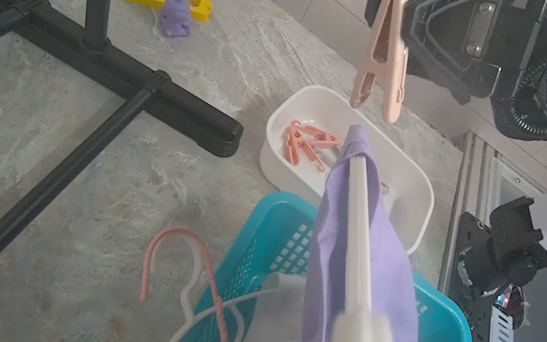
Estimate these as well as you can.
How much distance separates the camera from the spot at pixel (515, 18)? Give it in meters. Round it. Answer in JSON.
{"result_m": 0.22}
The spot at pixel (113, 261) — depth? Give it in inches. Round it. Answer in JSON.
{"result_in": 17}
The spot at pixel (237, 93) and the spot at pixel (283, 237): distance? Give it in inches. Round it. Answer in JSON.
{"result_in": 10}
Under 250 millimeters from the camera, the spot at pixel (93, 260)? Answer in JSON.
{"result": false}
